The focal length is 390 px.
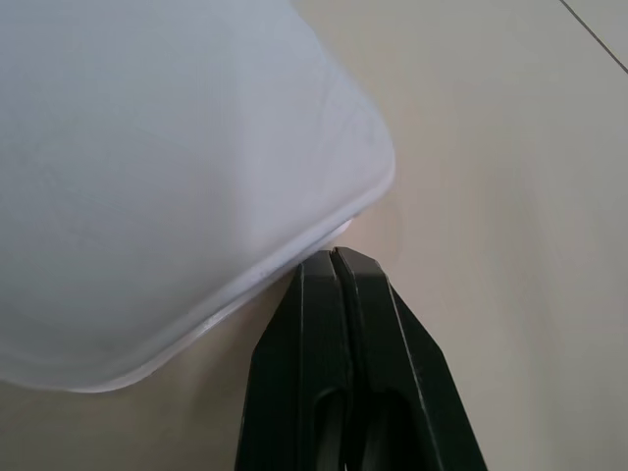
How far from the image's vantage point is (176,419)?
0.248ft

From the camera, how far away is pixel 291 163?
0.08 metres

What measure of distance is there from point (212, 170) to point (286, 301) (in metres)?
0.03

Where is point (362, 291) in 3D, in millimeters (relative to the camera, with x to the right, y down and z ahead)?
(9, 10, 68)

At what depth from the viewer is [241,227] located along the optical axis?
74 mm

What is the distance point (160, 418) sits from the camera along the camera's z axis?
0.07 m

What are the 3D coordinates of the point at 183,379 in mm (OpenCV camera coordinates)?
(-25, 28, 76)

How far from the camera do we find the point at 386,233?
0.326 ft

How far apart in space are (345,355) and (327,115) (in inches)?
2.23

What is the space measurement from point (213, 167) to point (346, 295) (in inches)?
1.42

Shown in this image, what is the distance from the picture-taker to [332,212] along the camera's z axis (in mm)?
82

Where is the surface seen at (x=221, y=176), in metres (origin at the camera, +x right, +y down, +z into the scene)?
(-0.017, -0.012, 0.076)

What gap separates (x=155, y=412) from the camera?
74 millimetres

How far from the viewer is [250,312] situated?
3.07 inches

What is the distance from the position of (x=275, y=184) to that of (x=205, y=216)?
1.6 cm

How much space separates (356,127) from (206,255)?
0.05 meters

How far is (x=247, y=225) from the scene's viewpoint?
0.07 m

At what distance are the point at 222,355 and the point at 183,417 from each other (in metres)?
0.01
